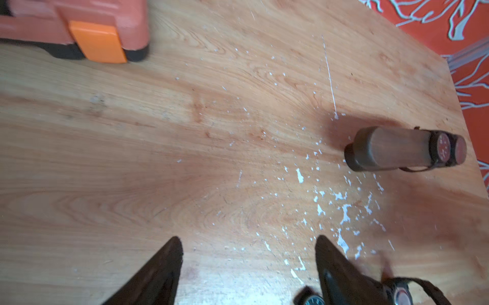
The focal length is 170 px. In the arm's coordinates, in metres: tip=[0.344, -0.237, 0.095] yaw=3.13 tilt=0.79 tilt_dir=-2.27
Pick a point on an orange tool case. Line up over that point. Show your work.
Orange tool case: pixel (79, 27)
Spot straight below the gripper: (199, 211)
Offset right in the picture ~ -0.099 m
Offset up in the picture ~ 0.141 m
Picture right, in the arm's axes = (cos(yaw), sin(yaw)) = (cos(3.13), sin(3.13)) = (-1.000, 0.012)
Picture up, in the arm's axes = (-sin(yaw), cos(yaw)) = (-0.012, -1.000)
Move = offset right * picture right + offset up * picture up = -0.099 * (-1.000, 0.012) + 0.141 * (-0.012, -1.000) = (0.097, -0.142) m
New position = tip + move = (0.344, -0.237) + (0.097, -0.142) = (0.441, -0.379) m
Length of the move = sqrt(0.097**2 + (-0.142)**2) = 0.172 m
Lined up before moving (within 0.02 m)? 0.172 >= 0.02, so no
